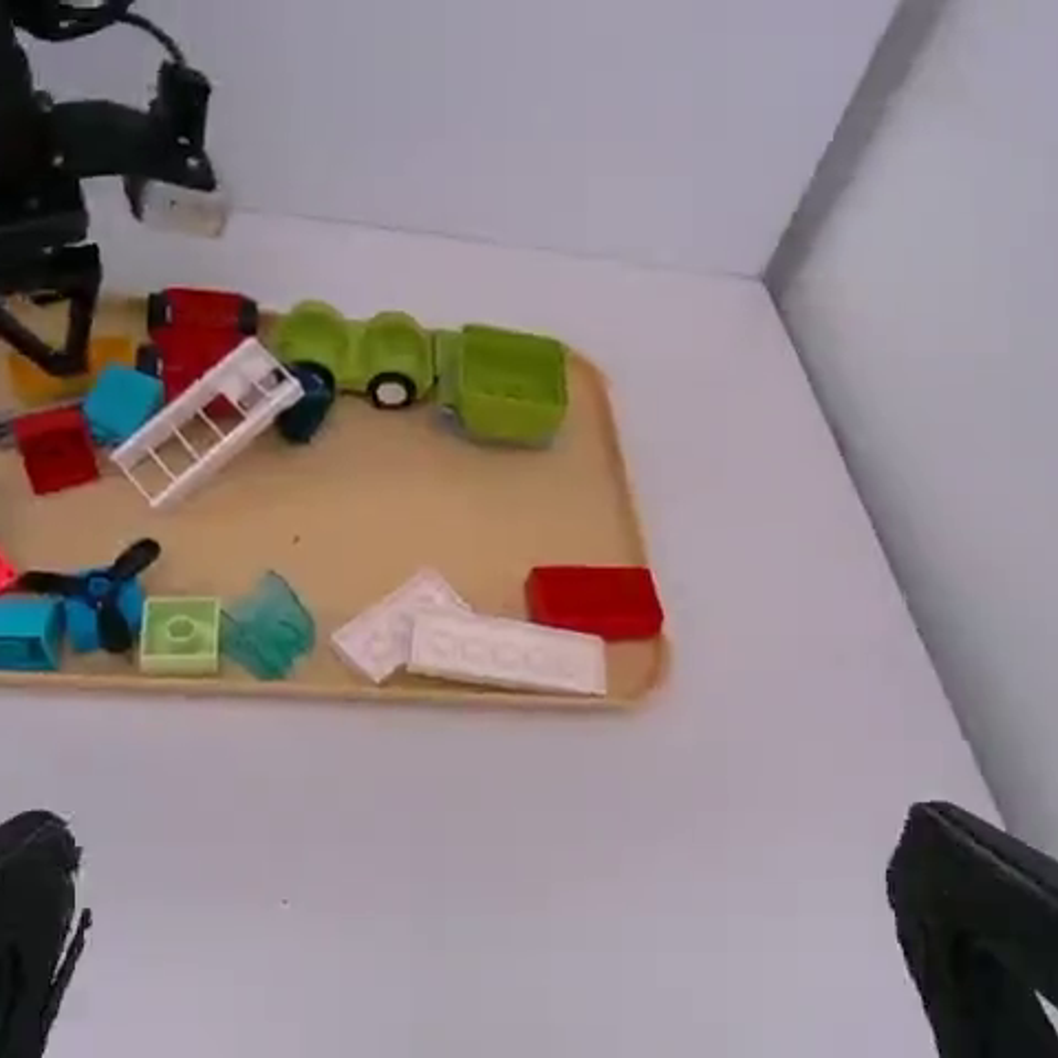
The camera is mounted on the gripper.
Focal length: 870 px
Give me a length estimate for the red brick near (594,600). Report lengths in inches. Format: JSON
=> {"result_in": 2.7}
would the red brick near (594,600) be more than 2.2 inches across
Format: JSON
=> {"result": false}
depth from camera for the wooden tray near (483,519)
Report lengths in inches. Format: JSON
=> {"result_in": 19.0}
